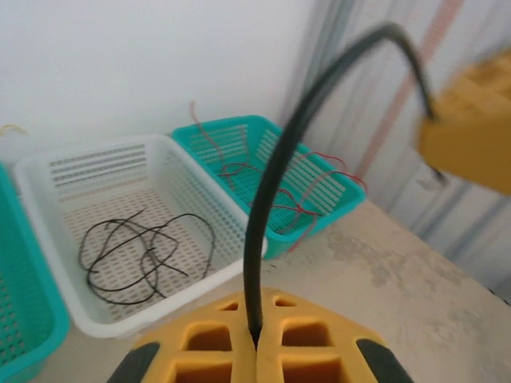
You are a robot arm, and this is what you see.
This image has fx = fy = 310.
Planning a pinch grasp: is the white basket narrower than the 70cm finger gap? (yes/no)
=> yes
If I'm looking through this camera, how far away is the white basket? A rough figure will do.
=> 57cm
